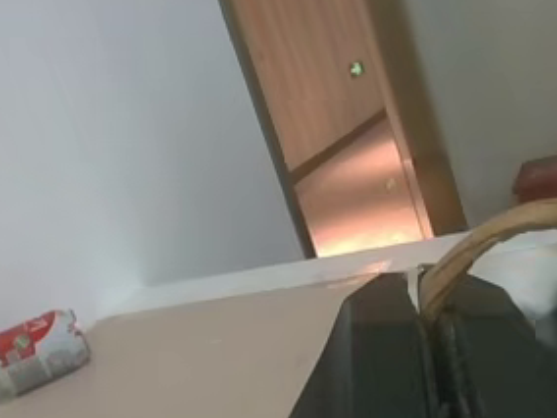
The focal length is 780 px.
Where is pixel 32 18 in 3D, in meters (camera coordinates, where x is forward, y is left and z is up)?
(0.959, 0.291, 0.225)

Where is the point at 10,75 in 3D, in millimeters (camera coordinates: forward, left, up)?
(917, 303, 151)

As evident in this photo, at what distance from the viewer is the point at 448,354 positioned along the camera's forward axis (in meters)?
0.073

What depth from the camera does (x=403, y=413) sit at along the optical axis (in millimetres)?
65

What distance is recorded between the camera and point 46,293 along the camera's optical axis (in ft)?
2.964

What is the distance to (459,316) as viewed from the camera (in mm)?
78

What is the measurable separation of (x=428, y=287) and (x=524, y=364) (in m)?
0.019

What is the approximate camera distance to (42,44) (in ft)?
3.160

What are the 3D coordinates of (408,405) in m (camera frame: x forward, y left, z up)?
(0.066, -0.011, -0.017)

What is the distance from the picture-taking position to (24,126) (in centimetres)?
92.2

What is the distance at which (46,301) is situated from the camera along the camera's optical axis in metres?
0.902

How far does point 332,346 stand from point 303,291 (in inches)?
29.82

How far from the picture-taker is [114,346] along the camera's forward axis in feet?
2.826

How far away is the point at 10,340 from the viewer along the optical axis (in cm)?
80.5
